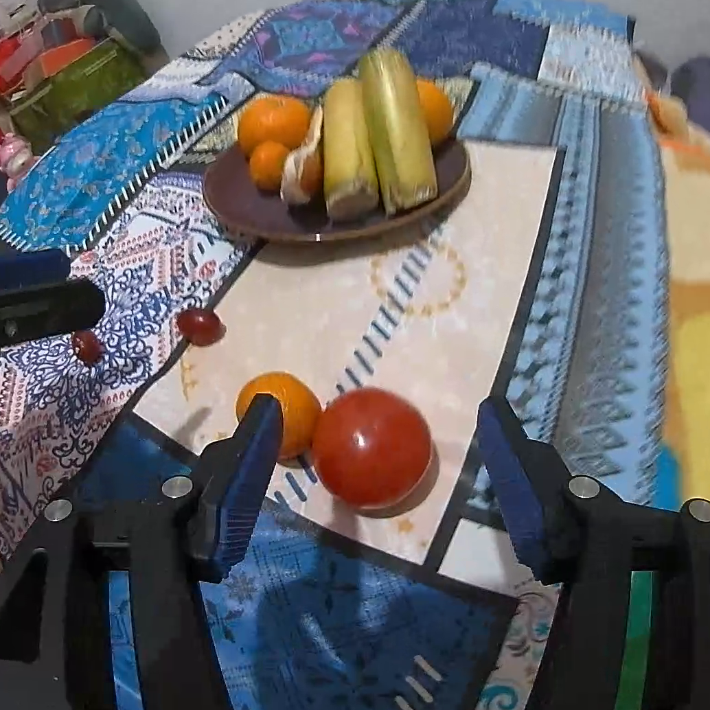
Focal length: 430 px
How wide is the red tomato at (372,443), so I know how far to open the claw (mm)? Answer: 45 millimeters
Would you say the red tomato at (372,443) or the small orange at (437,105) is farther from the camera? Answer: the small orange
